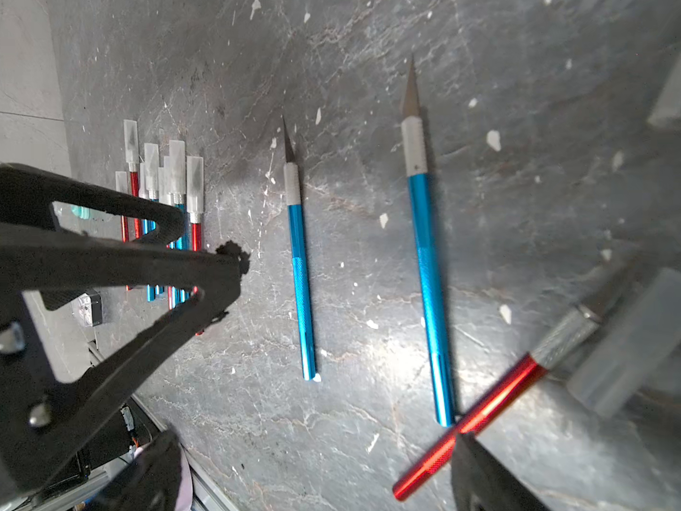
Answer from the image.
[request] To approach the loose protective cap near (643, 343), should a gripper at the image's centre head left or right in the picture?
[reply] Right
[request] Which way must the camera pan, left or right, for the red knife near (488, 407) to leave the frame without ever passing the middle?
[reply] Left
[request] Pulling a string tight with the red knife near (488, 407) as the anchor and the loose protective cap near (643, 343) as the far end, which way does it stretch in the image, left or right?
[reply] Right
